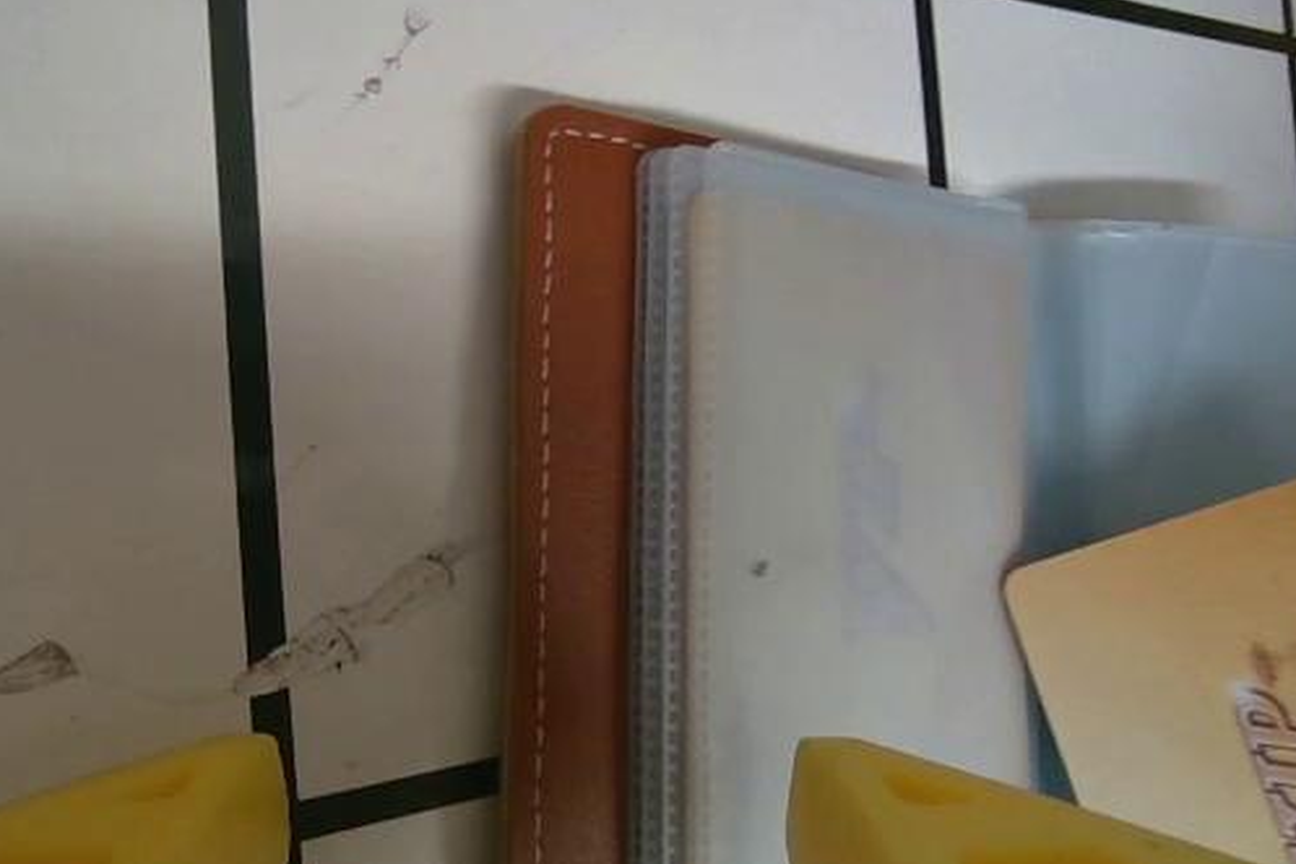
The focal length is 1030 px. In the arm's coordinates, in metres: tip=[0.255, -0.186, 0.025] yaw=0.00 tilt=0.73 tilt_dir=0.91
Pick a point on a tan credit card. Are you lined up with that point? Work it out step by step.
Tan credit card: pixel (1193, 677)
Where the gripper would land if lowered vertically: (458, 746)
Gap right in the image ≈ 0.087 m
Gap up in the image ≈ 0.004 m
Image right, in the arm's axes = (cos(yaw), sin(yaw)) = (cos(0.00), sin(0.00)) = (1.000, 0.000)
Image up, in the arm's axes = (-sin(yaw), cos(yaw)) = (0.000, 1.000)
Move = gap right · image right + gap up · image up = 0.087 · (1.000, 0.000) + 0.004 · (0.000, 1.000) = (0.087, 0.004) m
Goal = tip + move = (0.255, -0.186) + (0.087, 0.004) = (0.342, -0.182) m
Length of the move = √(0.087² + 0.004²) = 0.087 m
Lined up (within 0.02 m)? 0.087 ≥ 0.02, so no
